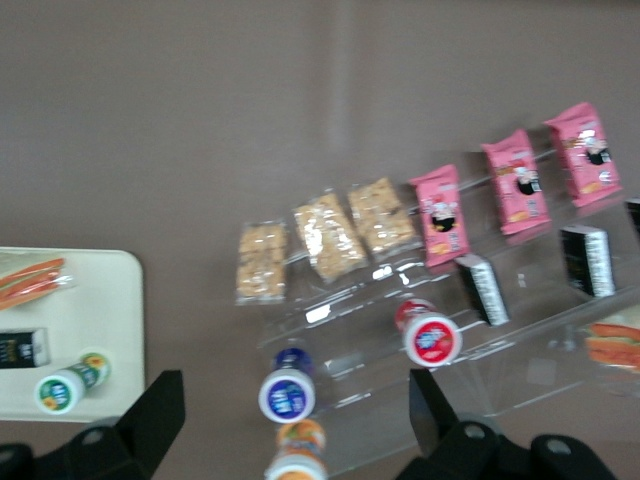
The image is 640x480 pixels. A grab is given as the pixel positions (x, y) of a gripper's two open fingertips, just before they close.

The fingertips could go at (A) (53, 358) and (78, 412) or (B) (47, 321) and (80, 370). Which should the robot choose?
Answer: A

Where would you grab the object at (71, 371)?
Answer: [[55, 362], [88, 405]]

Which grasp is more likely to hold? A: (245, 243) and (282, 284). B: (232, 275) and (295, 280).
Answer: B

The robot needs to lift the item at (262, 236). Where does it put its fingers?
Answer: [[234, 260], [293, 261]]

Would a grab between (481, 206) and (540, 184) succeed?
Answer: Yes

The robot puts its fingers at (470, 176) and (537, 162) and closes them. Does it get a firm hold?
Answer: Yes

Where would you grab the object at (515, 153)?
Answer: [[476, 192], [543, 187]]

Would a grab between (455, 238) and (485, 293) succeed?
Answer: No

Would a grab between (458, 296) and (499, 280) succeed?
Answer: Yes

